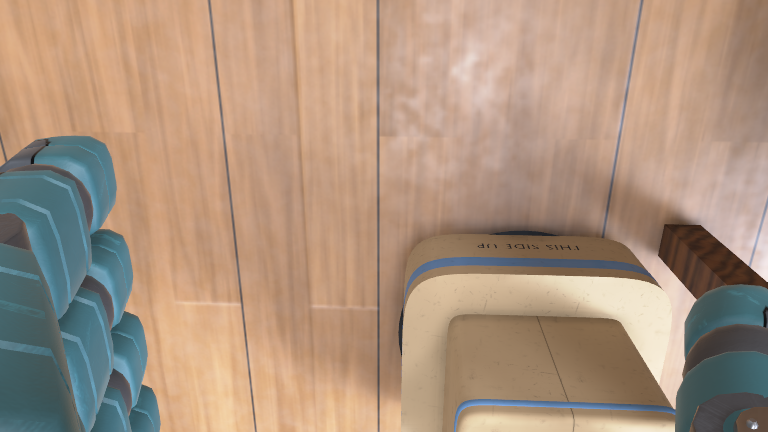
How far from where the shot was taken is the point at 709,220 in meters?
1.181

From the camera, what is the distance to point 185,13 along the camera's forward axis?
1.078 metres

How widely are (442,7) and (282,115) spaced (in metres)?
0.376

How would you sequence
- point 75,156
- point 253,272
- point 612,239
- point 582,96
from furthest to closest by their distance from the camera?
point 253,272
point 612,239
point 582,96
point 75,156

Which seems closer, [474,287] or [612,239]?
[474,287]

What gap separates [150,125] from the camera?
1.167 metres

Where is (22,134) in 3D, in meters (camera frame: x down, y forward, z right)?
(-0.171, 1.189, -0.760)

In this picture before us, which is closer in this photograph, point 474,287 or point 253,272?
point 474,287

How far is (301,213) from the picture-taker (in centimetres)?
122.4

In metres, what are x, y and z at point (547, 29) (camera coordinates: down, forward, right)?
(-0.348, 1.055, 0.305)

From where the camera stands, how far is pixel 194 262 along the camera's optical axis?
50.58 inches

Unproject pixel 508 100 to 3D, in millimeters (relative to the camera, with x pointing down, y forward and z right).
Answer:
(-226, 1109, 244)

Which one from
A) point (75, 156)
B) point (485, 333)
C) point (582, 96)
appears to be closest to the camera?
point (75, 156)

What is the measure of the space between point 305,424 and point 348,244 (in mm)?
527

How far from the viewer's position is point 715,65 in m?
1.064

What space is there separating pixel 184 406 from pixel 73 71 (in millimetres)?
846

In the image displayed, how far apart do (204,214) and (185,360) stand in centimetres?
40.2

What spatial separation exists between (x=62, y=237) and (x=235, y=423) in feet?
4.872

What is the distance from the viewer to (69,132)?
3.878ft

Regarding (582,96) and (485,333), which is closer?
(485,333)

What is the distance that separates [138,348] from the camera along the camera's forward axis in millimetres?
172

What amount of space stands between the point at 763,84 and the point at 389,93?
2.330 feet

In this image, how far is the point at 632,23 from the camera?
1043mm
